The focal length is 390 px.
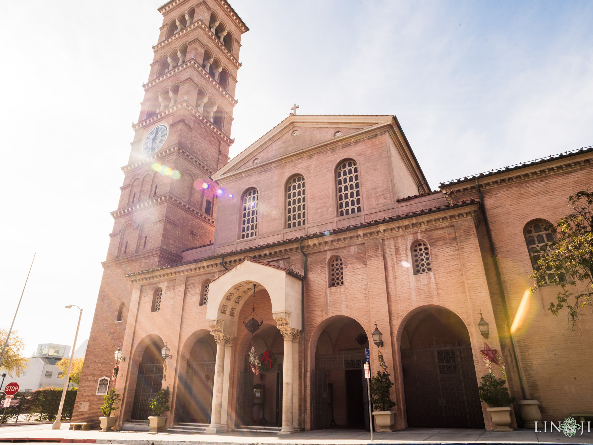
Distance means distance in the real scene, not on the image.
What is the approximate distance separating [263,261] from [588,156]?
48.0 ft

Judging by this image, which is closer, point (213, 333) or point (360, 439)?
point (360, 439)

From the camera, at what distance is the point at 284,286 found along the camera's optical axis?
16705 mm

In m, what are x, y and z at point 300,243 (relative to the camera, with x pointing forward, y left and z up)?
(18.98, -0.18, -1.01)

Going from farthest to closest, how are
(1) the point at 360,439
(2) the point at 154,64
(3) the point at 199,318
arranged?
1. (2) the point at 154,64
2. (3) the point at 199,318
3. (1) the point at 360,439

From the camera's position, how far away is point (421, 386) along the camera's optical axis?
55.5ft

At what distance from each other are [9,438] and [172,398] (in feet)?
22.2

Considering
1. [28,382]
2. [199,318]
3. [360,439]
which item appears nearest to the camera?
[360,439]

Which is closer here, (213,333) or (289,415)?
(289,415)

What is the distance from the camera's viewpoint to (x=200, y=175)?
31199 millimetres

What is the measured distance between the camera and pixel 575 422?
12.2 metres

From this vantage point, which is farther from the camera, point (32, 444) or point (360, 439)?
point (32, 444)

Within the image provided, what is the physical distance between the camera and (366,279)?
1685cm

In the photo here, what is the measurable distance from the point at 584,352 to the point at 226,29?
1560 inches

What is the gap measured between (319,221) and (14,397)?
92.4 feet

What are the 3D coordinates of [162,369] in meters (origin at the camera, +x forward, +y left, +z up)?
(21.32, 7.28, -8.00)

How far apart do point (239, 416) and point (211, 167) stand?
65.6 feet

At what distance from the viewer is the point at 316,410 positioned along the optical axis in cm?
1637

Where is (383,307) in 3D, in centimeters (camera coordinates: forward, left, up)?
(1593, -352, -347)

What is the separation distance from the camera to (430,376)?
1689cm

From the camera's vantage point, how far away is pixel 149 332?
2215 centimetres

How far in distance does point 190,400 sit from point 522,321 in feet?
53.7

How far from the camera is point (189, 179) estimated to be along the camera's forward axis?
30185 mm
